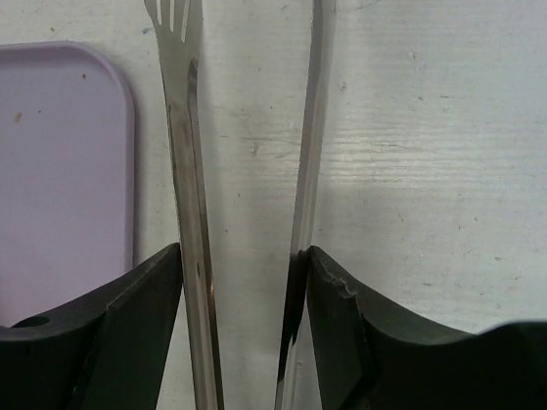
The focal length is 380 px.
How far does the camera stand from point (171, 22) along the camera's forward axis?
17.8cm

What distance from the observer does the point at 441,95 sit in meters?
0.16

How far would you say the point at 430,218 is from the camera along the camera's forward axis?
0.16 metres

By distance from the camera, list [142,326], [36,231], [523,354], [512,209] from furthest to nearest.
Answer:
[36,231] → [512,209] → [142,326] → [523,354]

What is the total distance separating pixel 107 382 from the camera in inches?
2.98

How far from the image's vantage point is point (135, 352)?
0.304 feet

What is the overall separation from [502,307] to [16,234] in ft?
0.76

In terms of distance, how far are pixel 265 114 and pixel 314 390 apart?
12.6cm

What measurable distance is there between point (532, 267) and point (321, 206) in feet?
0.29

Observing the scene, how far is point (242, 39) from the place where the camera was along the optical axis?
6.84 inches

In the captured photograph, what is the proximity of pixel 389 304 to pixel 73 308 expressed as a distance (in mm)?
73

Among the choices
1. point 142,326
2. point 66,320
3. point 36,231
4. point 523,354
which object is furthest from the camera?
point 36,231

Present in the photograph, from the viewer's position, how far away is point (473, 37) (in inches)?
6.20

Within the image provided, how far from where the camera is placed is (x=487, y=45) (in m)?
0.16

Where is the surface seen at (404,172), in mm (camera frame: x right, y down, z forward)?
(55, -13, 163)

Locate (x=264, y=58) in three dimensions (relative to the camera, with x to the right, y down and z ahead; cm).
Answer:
(-0.4, -6.5, 17.2)

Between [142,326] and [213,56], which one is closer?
[142,326]

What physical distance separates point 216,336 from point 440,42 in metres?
0.16

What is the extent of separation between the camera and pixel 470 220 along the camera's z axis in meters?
0.16

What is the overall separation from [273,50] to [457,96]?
80 mm

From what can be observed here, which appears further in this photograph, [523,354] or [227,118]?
[227,118]

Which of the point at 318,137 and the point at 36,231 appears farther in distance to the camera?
the point at 36,231

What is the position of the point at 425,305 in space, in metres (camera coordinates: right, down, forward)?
(0.064, 0.043, 0.162)
